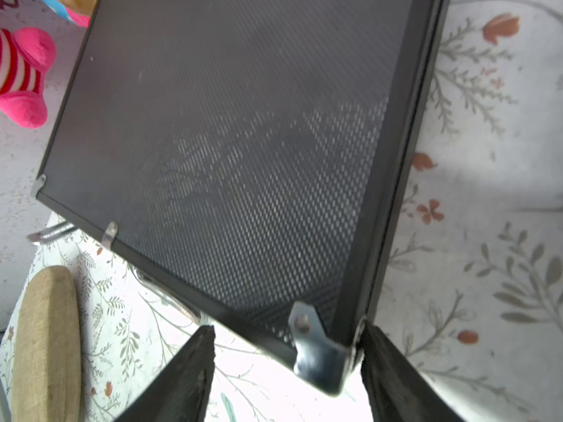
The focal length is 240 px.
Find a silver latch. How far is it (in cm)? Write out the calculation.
Position in the image: (324, 358)
Edge pixels: (293, 370), (327, 337)
Apparent size = √((327 - 293)² + (370 - 337)²) = 47 px
Real size ≈ 1.9 cm
Depth = focal length × real size / apparent size = 240 × 1.9 / 47 = 9.7 cm
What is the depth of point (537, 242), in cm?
10.4
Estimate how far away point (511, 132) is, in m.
0.114
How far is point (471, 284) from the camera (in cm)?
11.1
